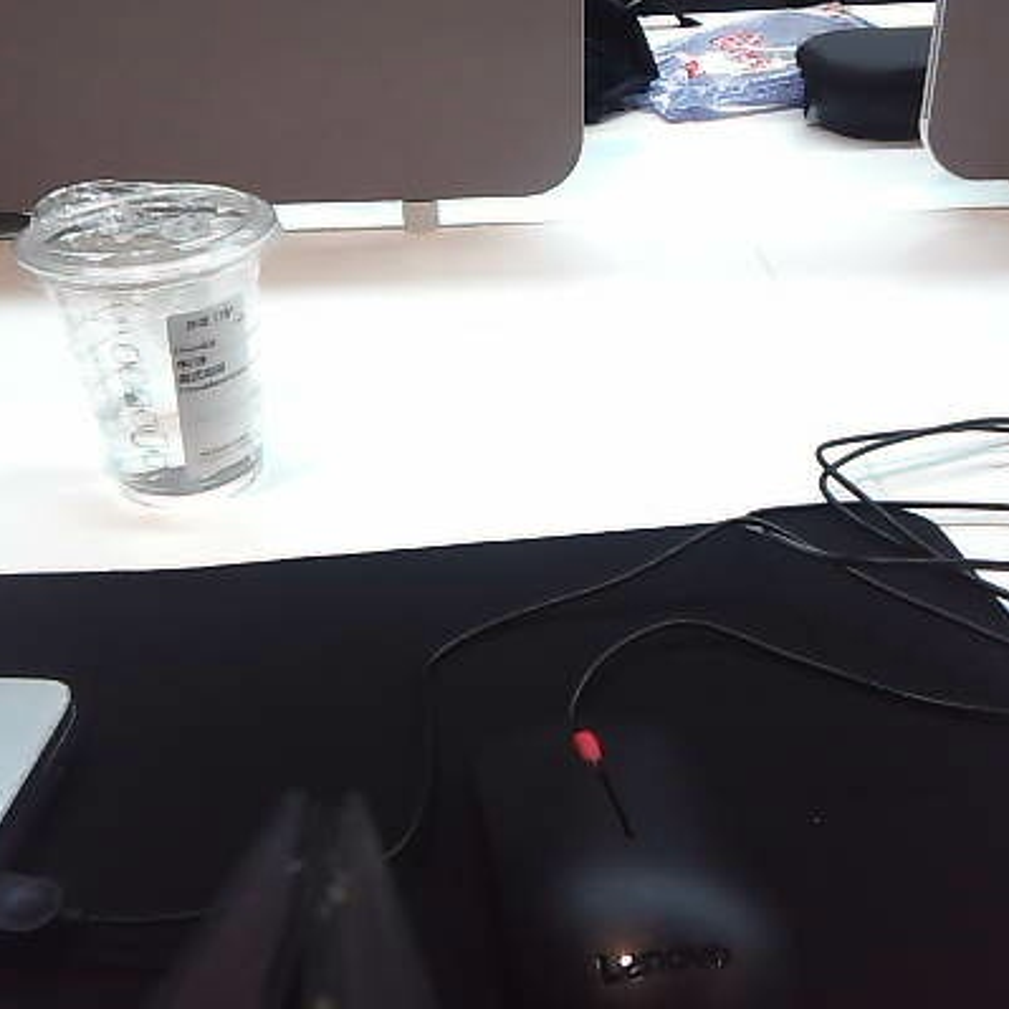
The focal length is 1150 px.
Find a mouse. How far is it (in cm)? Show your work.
Pixel: (628, 906)
Edges: (491, 867), (742, 867)
Size in pixels = 742 - 491 = 251 px
True size ≈ 5.6 cm
Depth = focal length · true size / size in pixels = 1150 · 5.6 / 251 = 25.7 cm
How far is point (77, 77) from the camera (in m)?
0.694
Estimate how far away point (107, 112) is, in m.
0.705
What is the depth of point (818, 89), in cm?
86.0
